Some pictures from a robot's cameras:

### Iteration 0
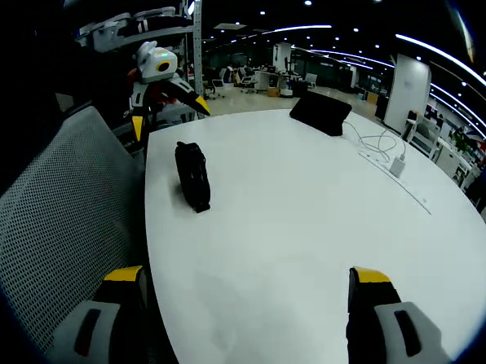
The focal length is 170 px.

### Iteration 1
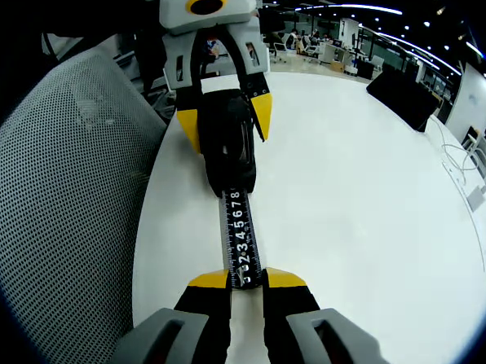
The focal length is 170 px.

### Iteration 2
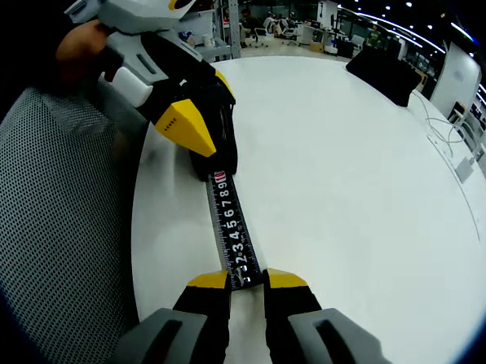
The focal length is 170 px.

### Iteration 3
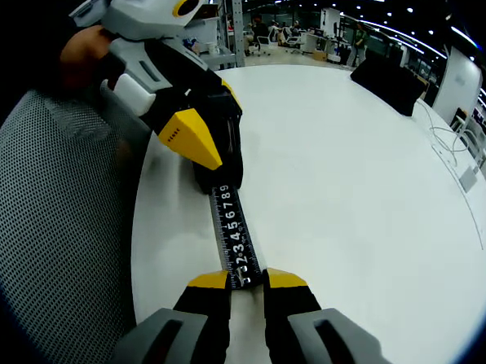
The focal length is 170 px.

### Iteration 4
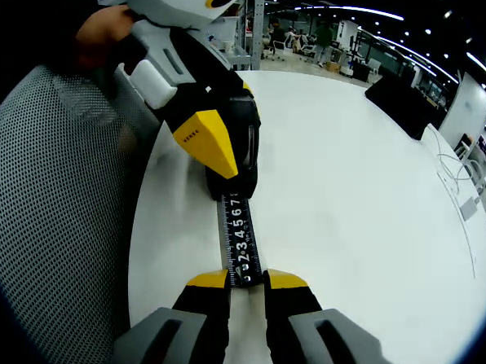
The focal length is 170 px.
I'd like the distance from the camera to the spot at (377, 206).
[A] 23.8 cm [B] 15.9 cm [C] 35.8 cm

B

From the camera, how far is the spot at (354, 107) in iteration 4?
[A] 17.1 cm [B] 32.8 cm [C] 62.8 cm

B

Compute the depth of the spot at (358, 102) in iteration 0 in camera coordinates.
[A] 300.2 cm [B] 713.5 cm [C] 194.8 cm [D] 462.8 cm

D

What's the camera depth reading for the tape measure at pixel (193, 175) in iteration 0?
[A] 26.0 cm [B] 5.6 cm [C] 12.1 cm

A

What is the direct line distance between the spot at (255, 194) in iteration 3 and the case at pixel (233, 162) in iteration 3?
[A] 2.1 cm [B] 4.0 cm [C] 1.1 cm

B

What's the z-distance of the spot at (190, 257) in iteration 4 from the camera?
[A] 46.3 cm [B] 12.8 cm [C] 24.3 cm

B

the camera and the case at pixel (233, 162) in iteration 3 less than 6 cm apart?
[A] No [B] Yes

A

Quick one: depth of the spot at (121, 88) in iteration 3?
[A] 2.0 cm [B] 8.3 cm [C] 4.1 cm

B

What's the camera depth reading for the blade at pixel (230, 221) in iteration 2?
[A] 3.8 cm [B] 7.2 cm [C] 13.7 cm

C

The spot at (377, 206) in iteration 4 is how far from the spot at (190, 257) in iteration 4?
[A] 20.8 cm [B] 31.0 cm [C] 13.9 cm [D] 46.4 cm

A

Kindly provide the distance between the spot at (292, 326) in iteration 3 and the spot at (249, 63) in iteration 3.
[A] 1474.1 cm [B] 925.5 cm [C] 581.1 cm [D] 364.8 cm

D

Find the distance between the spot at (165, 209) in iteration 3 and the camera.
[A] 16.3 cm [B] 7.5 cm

A

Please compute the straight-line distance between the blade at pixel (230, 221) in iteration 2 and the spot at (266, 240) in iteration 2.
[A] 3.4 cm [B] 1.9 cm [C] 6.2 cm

A

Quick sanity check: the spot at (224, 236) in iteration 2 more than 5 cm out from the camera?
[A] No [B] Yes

B

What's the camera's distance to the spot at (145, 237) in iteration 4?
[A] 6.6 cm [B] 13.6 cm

B

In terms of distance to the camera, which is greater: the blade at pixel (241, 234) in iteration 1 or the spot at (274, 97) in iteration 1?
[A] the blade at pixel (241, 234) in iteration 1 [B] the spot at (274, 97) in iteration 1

B

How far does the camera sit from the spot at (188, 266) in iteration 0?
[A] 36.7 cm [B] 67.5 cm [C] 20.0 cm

C

